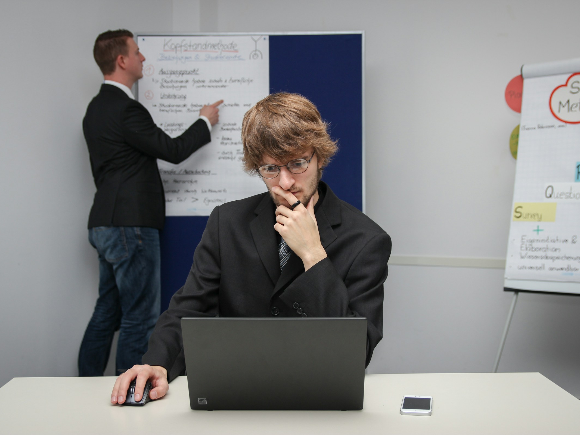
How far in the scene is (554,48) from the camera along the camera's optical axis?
8.70 ft

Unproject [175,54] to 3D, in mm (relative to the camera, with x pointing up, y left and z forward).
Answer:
(951, 668, 2649)

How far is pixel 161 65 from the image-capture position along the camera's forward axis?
2.65 m

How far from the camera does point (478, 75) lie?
2.77 metres

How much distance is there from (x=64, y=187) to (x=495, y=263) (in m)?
2.54

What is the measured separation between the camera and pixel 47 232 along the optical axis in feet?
7.67

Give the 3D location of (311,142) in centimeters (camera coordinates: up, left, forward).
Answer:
(21, -6, 127)

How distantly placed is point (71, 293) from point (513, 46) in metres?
2.93

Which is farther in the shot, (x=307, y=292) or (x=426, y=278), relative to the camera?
(x=426, y=278)

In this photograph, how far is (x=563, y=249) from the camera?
208 cm

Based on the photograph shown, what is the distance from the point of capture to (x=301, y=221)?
4.07ft

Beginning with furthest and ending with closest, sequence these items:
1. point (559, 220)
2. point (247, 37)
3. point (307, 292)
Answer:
point (247, 37), point (559, 220), point (307, 292)

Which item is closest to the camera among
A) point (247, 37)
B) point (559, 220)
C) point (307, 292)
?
point (307, 292)

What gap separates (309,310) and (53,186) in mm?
1800

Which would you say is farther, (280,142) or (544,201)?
(544,201)

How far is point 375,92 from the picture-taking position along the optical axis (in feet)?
9.51

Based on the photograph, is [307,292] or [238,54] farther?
[238,54]

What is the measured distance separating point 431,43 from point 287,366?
2548 millimetres

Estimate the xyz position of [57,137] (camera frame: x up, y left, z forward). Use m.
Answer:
(0.42, 1.23, 2.41)

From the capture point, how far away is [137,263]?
93.2 inches

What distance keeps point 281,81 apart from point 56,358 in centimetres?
196

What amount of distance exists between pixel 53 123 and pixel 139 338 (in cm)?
122

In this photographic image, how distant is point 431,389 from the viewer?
1.04 metres
